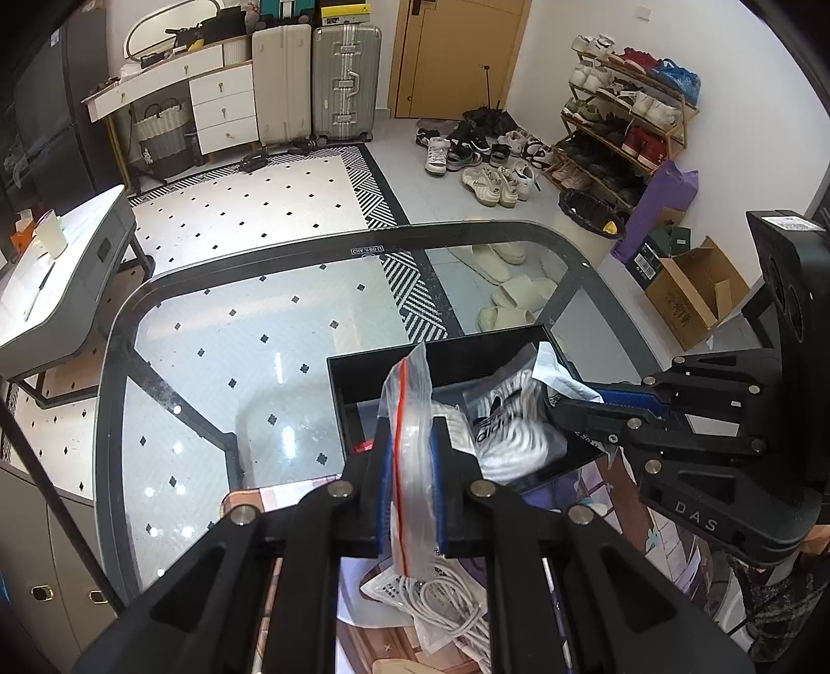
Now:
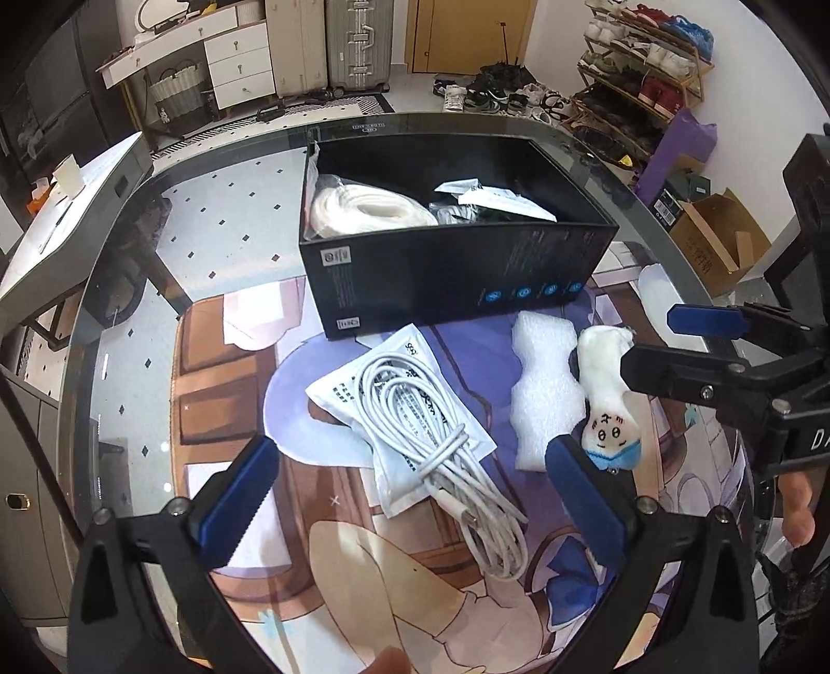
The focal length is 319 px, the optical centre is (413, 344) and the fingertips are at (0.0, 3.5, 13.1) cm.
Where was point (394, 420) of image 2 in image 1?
[430, 606]
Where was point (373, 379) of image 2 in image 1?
[414, 583]
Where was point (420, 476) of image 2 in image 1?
[451, 638]
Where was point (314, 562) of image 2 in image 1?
out of view
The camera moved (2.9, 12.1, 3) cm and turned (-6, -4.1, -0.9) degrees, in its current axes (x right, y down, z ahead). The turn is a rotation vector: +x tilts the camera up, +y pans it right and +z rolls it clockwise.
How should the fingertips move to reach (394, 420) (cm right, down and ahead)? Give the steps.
Match in image 1: (430, 606)
Lens distortion: too large to triangulate
Depth by eye ≈ 13.8 cm
Right of the camera = (x - centre x) × depth / focal length = (394 - 413) × 13.8 / 319 = -0.8 cm
Down from the camera = (y - centre y) × depth / focal length = (420 - 344) × 13.8 / 319 = 3.3 cm
From the fingertips = (right, down, depth) - fingertips = (-0.8, 3.3, 13.8) - (0.0, 3.5, 13.1) = (-0.8, -0.2, 0.7) cm
Would closing now pinch that exact spot? maybe
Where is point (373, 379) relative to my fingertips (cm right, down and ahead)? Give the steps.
Match in image 1: (414, 583)
Lens distortion: too large to triangulate
Depth by eye ≈ 14.9 cm
Right of the camera = (x - centre x) × depth / focal length = (373 - 413) × 14.9 / 319 = -1.9 cm
Down from the camera = (y - centre y) × depth / focal length = (379 - 344) × 14.9 / 319 = 1.6 cm
From the fingertips = (right, down, depth) - fingertips = (-1.9, 1.6, 14.9) - (0.0, 3.5, 13.1) = (-1.9, -1.9, 1.8) cm
Would closing now pinch that exact spot? no
